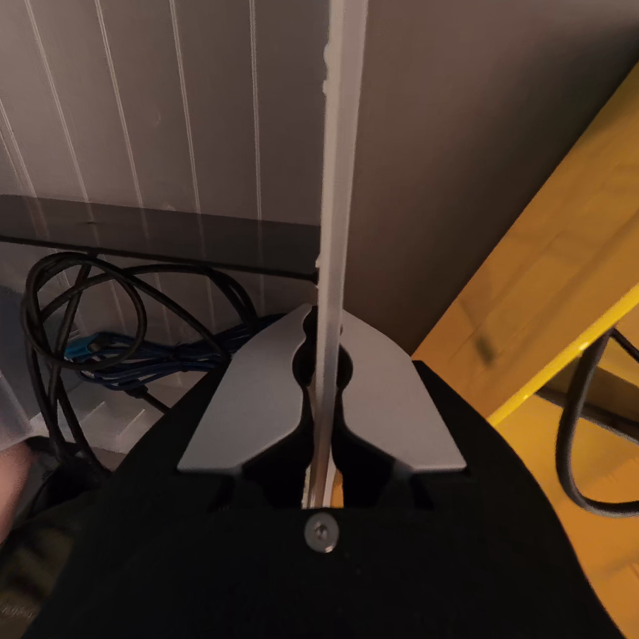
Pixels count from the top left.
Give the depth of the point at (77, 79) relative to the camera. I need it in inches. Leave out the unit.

6.3

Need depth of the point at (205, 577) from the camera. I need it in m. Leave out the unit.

0.044

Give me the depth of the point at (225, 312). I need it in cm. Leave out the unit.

18.8

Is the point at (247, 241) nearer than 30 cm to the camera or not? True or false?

True.

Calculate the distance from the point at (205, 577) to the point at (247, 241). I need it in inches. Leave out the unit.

4.6

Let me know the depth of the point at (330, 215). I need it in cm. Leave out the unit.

6.3

